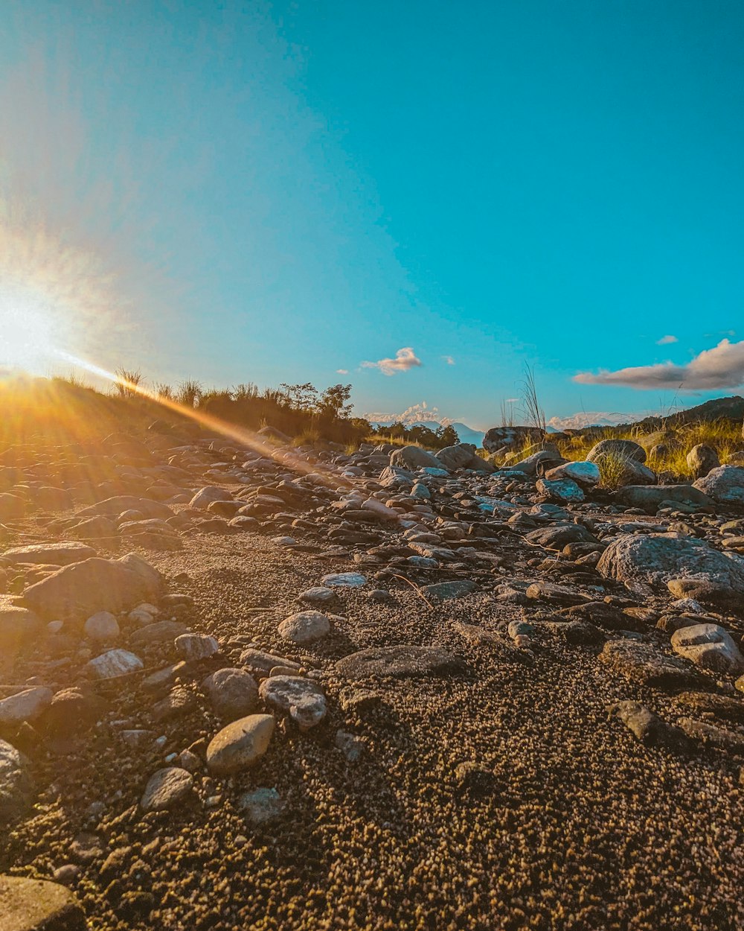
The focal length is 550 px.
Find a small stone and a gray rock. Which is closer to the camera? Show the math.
Small stone: at (240, 744), depth ~ 63.3 cm
Gray rock: at (94, 588), depth ~ 94.8 cm
Comparison: 63.3 < 94.8
Answer: small stone
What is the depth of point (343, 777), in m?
0.622
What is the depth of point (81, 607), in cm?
91.6
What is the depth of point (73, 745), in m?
0.650
